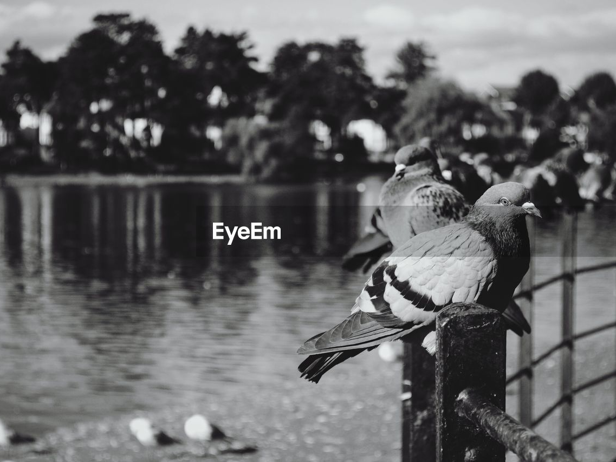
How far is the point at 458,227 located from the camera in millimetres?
2161

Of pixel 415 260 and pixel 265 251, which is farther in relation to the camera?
pixel 265 251

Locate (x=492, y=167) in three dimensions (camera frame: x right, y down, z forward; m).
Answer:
(0.86, -0.30, 4.37)

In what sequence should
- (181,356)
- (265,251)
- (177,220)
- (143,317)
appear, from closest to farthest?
(181,356), (143,317), (265,251), (177,220)

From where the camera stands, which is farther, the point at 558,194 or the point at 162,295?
the point at 162,295

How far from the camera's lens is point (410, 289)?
84.4 inches

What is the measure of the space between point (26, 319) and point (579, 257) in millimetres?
21995

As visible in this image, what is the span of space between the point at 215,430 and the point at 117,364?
9229 mm

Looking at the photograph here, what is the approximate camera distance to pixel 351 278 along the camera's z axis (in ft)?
114

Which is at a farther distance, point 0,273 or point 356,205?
point 356,205

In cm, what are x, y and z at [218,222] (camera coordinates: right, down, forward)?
(-27, -2, 281)

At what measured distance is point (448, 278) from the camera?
7.09ft

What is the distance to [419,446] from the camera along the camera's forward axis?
3120 millimetres

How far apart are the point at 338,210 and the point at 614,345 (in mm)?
53150

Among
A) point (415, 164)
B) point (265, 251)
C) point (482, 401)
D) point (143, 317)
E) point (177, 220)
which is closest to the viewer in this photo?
point (482, 401)

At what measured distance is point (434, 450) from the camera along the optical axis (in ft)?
10.3

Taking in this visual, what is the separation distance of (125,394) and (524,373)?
14.3 m

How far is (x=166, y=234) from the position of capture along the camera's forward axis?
171 feet

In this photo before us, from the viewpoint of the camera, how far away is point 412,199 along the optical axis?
9.17 feet

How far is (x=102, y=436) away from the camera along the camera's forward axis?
14372mm

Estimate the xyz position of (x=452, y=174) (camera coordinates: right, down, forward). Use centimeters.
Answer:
(54, -21, 349)

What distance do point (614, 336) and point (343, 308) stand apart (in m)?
11.3

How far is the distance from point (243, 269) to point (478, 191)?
34794 millimetres
